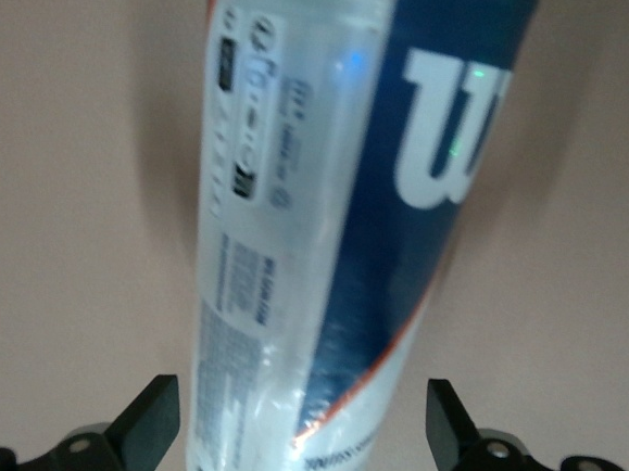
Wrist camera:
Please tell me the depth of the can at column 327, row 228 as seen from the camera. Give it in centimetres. 9.3
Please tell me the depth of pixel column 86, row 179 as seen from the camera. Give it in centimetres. 17.3
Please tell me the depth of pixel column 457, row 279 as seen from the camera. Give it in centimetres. 17.9
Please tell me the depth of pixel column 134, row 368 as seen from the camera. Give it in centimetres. 22.0
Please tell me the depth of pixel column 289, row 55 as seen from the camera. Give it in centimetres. 7.9
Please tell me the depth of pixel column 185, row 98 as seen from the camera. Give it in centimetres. 15.4
